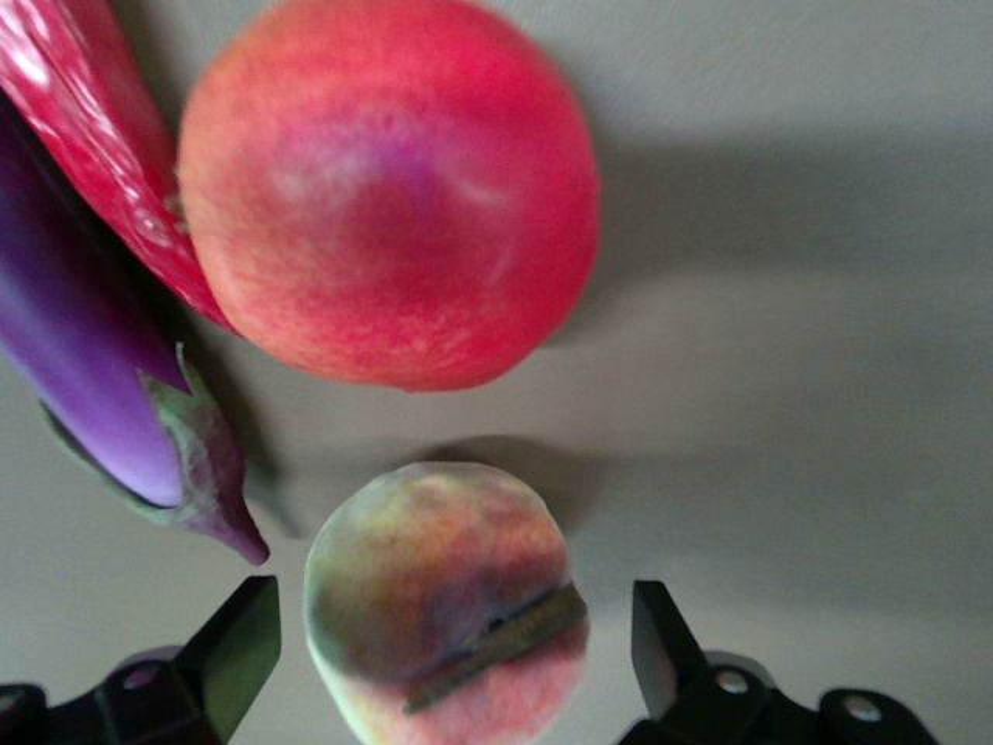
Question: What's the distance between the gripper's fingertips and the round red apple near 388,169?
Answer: 11.8 centimetres from the fingertips.

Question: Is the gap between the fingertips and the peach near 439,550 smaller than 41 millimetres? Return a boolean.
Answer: true

